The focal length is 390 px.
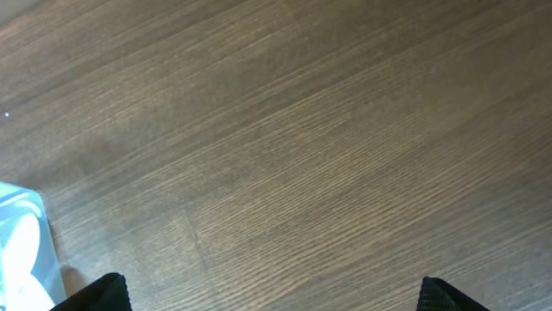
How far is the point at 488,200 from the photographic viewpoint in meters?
0.298

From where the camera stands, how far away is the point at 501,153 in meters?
0.305

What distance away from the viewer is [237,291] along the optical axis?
0.310 meters

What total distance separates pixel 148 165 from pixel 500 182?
0.958 feet

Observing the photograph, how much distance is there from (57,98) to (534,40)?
0.439 meters

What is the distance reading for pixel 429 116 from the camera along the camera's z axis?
321 millimetres

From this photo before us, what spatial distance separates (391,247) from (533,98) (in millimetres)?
167

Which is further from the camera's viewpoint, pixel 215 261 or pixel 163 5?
pixel 163 5

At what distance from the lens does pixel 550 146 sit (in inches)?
11.85

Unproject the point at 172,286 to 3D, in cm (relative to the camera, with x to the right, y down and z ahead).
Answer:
(-8.5, 10.8, 31.9)

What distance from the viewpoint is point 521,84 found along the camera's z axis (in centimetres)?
31.6

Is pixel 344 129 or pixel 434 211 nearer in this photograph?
pixel 434 211

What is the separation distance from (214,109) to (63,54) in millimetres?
178

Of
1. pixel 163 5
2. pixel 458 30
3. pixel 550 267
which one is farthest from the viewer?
pixel 163 5

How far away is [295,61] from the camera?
35.1 cm

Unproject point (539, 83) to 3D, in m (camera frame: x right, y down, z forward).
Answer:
(0.214, -0.059, 0.314)

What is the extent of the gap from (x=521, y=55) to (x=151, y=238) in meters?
0.348

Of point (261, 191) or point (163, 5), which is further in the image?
point (163, 5)

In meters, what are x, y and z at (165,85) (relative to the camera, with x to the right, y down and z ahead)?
(-0.105, -0.066, 0.365)

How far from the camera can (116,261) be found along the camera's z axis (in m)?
0.331

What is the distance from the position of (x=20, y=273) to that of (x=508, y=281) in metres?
0.390

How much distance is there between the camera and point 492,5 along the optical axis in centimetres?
33.6

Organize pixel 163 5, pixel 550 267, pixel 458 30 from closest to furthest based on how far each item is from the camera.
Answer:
pixel 550 267 < pixel 458 30 < pixel 163 5
